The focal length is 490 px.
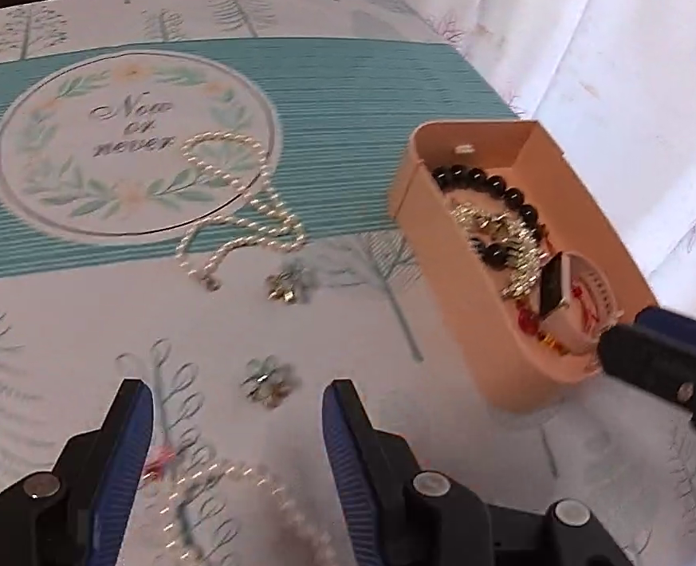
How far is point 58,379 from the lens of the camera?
198mm

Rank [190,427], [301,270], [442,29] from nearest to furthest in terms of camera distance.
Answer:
[190,427] → [301,270] → [442,29]

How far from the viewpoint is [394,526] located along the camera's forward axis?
0.076 meters

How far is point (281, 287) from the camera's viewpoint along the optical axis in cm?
25.9

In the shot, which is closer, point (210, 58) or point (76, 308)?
point (76, 308)

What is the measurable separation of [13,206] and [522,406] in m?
0.313

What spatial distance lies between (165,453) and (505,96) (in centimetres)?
62.7

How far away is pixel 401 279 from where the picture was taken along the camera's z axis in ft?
0.932

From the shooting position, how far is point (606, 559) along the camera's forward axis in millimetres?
63

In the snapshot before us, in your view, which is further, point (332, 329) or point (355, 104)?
point (355, 104)

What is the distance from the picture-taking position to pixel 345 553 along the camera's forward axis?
194 millimetres

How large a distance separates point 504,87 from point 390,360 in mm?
521

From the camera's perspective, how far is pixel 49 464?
6.93 inches

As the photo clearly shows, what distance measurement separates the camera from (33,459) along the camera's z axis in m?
0.174

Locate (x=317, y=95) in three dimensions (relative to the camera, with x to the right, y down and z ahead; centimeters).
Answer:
(-2.0, -14.7, 36.7)

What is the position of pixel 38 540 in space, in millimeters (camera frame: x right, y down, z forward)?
(-45, 42, 57)

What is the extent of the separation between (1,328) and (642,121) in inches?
21.63

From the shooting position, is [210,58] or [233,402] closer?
[233,402]

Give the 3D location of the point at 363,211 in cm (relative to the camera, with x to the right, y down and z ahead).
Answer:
(1.0, -4.5, 30.7)

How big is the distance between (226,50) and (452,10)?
1.531 feet

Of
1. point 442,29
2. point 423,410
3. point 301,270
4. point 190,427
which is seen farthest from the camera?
point 442,29

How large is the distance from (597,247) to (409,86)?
0.700 feet

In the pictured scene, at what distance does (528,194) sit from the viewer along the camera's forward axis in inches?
14.14
